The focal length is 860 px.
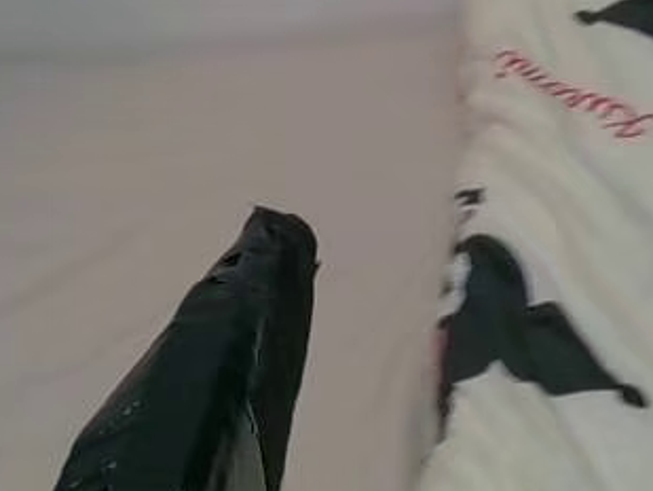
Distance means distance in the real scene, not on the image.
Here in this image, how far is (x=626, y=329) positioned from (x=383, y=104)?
1.283 ft

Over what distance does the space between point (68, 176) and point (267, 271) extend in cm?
80.4

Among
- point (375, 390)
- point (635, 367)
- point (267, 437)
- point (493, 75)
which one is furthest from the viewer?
point (493, 75)

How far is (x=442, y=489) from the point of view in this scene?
1.542 ft

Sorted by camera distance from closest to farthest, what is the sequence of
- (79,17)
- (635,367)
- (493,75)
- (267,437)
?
(267,437) → (635,367) → (493,75) → (79,17)

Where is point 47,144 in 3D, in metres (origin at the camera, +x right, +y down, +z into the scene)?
(-0.275, -0.101, 0.892)

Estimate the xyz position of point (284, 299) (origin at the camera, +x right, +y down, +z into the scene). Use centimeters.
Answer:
(-0.4, 0.6, 9.2)

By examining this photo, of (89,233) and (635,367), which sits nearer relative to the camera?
(635,367)

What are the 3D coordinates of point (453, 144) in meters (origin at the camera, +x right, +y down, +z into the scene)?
(0.116, -0.091, 0.781)

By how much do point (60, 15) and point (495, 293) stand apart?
656 mm

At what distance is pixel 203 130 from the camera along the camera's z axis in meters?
0.864

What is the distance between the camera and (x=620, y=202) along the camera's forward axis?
61.1 cm

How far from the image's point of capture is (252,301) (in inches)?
3.32

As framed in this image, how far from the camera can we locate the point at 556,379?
1.662ft

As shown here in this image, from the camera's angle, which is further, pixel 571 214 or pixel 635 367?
pixel 571 214

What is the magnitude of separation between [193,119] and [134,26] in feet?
0.593

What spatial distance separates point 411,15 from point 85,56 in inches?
14.71

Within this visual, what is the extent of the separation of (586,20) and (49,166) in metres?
0.530

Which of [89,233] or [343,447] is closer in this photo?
[343,447]

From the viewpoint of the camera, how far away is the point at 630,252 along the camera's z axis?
0.573 metres

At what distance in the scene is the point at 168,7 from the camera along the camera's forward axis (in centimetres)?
96.4

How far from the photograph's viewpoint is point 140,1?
0.964 m

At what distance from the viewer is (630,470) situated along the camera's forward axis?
458 millimetres
